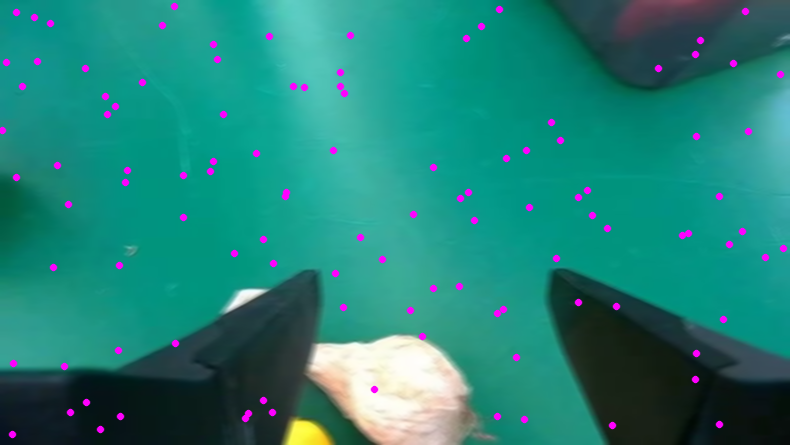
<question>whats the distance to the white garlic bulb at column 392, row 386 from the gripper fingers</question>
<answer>4.6 centimetres</answer>
